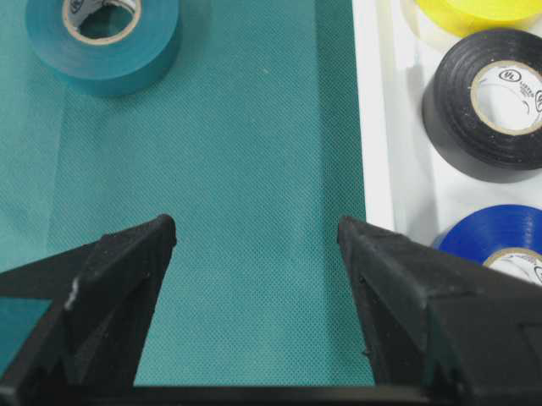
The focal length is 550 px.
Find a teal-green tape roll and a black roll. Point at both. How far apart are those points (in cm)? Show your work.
Teal-green tape roll: pixel (121, 63), depth ≈ 25.1 cm
Black roll: pixel (492, 152), depth ≈ 23.9 cm
Offset in the image plane ≈ 16.9 cm
Depth offset = 25.1 - 23.9 = 1.2 cm
Straight-line distance = √(offset in the image plane² + depth offset²) = √(16.9² + 1.2²) = 16.9 cm
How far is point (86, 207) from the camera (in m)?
0.252
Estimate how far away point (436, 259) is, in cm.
11.0
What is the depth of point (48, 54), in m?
0.252
